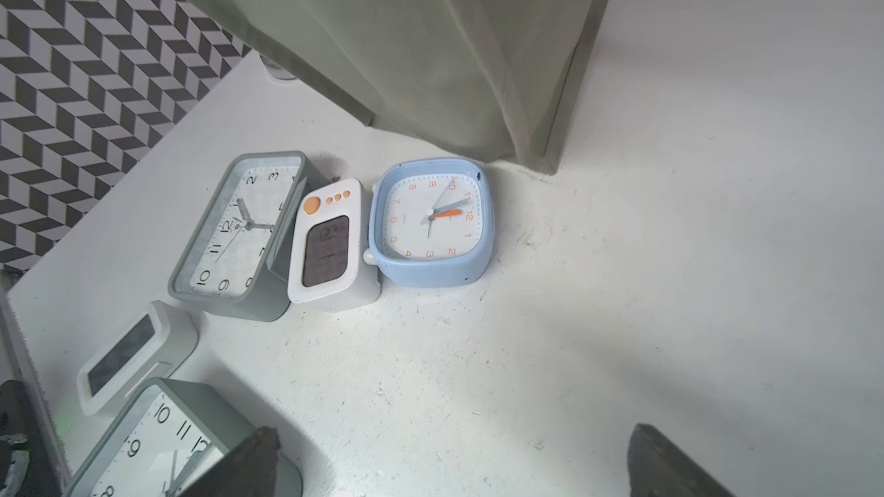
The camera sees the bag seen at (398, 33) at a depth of 17 centimeters.
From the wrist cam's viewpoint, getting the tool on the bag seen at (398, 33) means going up.
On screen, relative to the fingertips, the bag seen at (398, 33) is higher.
